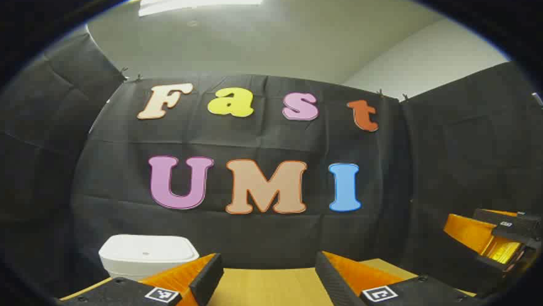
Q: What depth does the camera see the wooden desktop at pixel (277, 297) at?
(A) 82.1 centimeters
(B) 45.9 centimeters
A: (B)
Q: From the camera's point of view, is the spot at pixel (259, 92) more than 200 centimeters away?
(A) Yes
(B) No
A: (B)
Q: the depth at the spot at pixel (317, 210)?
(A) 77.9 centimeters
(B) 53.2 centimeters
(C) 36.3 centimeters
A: (A)
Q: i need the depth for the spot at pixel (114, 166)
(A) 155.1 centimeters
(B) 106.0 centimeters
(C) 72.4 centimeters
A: (C)
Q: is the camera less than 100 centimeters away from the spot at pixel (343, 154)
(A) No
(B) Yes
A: (B)
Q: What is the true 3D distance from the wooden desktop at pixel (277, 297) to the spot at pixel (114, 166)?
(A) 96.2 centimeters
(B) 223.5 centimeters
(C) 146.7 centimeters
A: (A)
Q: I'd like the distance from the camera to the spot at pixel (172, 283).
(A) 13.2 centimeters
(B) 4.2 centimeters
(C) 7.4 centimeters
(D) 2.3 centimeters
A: (C)
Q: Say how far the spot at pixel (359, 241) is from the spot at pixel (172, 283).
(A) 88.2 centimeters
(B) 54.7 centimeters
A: (A)
